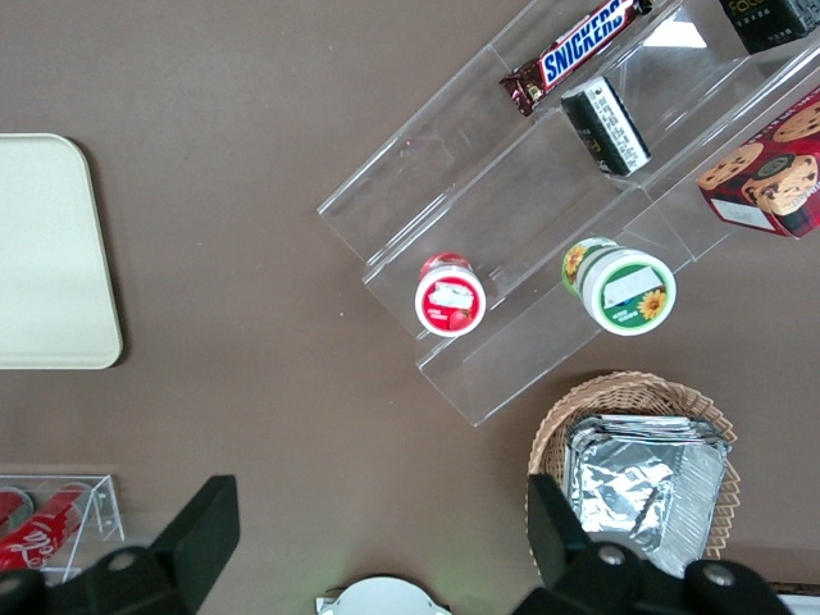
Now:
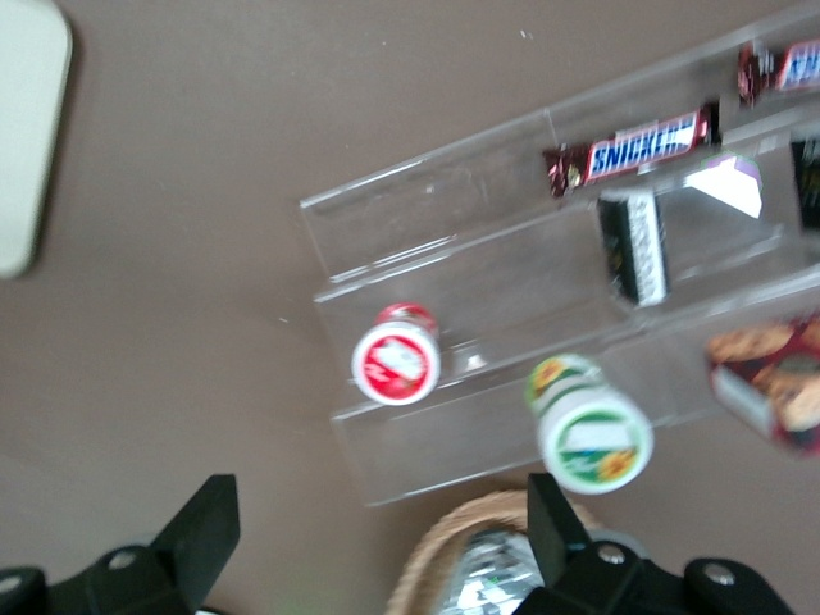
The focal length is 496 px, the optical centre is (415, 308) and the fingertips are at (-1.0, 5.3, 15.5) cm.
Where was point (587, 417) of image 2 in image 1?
[614, 274]
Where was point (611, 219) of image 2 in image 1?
[577, 112]
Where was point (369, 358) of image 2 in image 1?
[428, 304]
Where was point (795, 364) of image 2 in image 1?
[770, 164]
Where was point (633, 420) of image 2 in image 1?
[652, 263]
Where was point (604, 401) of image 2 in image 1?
[623, 258]
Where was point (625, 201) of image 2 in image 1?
[583, 91]
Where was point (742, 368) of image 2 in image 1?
[732, 184]
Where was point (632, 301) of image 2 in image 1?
[622, 174]
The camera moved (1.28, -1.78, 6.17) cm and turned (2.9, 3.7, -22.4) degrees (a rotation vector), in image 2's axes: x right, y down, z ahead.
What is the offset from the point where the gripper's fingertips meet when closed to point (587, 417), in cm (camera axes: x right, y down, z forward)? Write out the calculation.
Same point in image 1: (614, 274)
Lens distortion: small
Without the rotation = (614, 274) rotated by (-2.9, -3.7, 22.4) degrees = (572, 370)
Disparity in y = 370 - 417 = -47 px
Pixels from centre = 370 - 308 = 62 px
Depth = (focal length * move down - pixels from centre * move ahead) / disparity = (496 * (-1.78) - 62 * 6.17) / (-47) = (-882.88 - 382.54) / (-47) = -1265.42 / (-47) = 26.9 cm
Right of the camera = (x - centre x) * depth / focal length = (587 - 415) * 26.9 / 496 = 9.3 cm
Down from the camera = (y - centre y) * depth / focal length = (417 - 308) * 26.9 / 496 = 5.9 cm
From the fingertips = (right, down, depth) - fingertips = (9.3, 5.9, 26.9) - (-1.0, 5.3, 15.5) = (10.3, 0.6, 11.4) cm
Is that point where the fingertips would close? no
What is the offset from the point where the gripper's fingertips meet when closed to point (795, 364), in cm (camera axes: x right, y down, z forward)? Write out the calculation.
Same point in image 1: (770, 164)
Lens distortion: small
Without the rotation = (770, 164) rotated by (-2.9, -3.7, 22.4) degrees = (744, 328)
Disparity in x = 744 - 795 = -51 px
Pixels from centre = 744 - 415 = 329 px
Depth = (focal length * move right - pixels from centre * move ahead) / disparity = (496 * 1.28 - 329 * 6.17) / (-51) = (634.88 - 2029.93) / (-51) = -1395.05 / (-51) = 27.4 cm
Right of the camera ~ 21.2 cm
Down from the camera ~ 3.2 cm
From the fingertips = (right, down, depth) - fingertips = (21.2, 3.2, 27.4) - (-1.0, 5.3, 15.5) = (22.2, -2.1, 11.9) cm
Is that point where the fingertips would close? no
